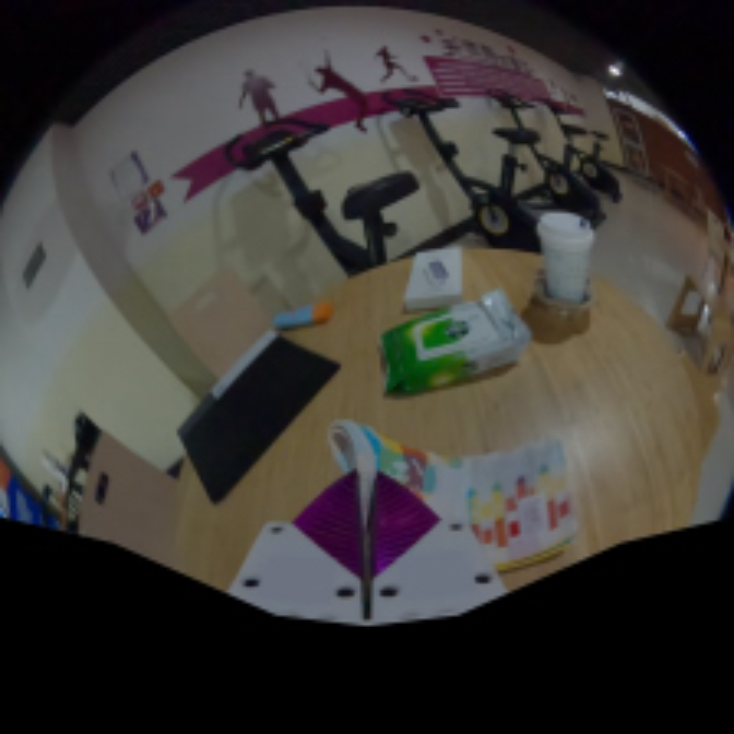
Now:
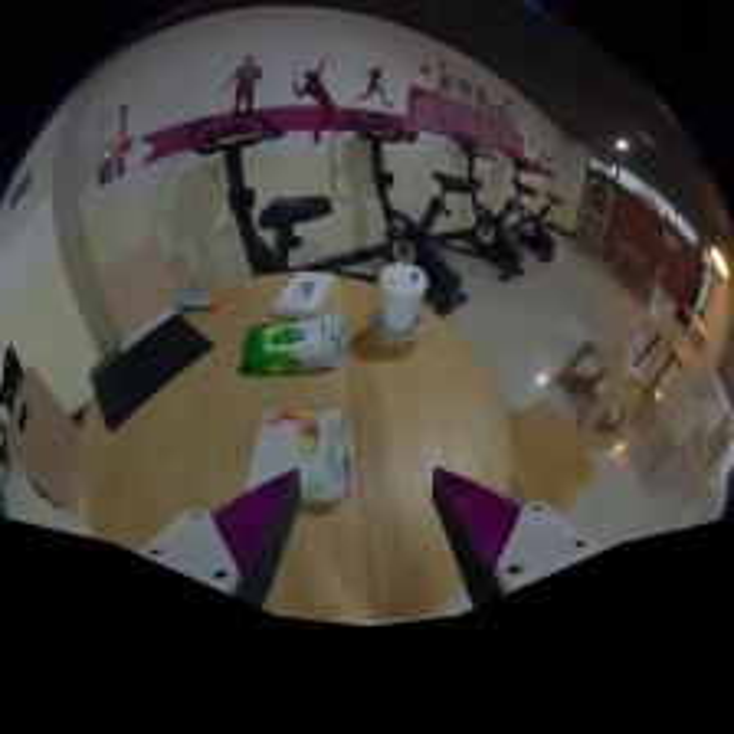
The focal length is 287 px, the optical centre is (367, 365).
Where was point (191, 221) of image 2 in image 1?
[262, 241]
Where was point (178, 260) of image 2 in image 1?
[261, 283]
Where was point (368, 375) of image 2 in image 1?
[558, 362]
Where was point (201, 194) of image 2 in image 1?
[263, 213]
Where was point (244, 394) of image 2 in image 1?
[405, 424]
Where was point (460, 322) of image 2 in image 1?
hidden
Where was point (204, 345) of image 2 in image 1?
[327, 368]
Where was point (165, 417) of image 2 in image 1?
[295, 475]
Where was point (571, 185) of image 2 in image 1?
[603, 119]
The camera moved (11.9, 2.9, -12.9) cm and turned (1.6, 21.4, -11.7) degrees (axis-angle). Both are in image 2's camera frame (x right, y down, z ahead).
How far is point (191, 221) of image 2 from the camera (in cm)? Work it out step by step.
In image 1: (262, 241)
Lens distortion: too large to triangulate
Estimated depth ~ 151.0 cm
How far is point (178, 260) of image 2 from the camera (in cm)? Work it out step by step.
In image 1: (261, 283)
Lens distortion: too large to triangulate
Estimated depth ~ 162.6 cm
